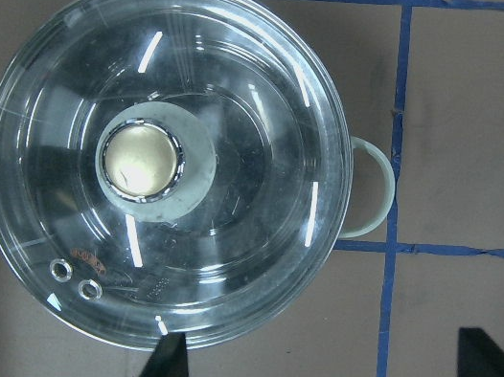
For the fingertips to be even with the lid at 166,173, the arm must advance 7.8cm.
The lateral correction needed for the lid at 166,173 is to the left.
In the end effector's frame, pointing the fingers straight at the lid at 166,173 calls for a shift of 7.6cm to the left and 5.5cm up.
